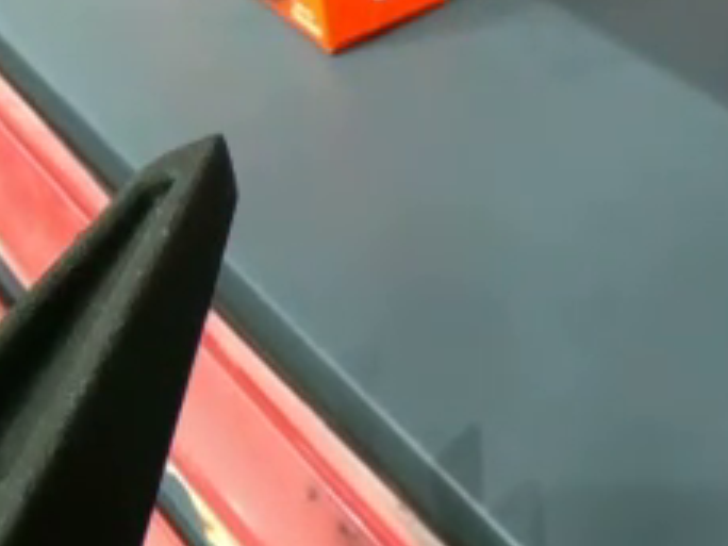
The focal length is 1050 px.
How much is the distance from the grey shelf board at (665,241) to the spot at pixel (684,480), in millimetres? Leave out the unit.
61

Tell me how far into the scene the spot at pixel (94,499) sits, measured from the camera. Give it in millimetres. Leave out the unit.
91

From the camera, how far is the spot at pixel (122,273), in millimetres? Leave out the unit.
105

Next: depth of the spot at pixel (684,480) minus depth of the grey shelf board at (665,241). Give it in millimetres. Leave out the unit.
-37

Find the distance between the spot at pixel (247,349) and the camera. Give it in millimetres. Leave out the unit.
224

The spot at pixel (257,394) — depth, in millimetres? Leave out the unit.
220

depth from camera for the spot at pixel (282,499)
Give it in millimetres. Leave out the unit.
224

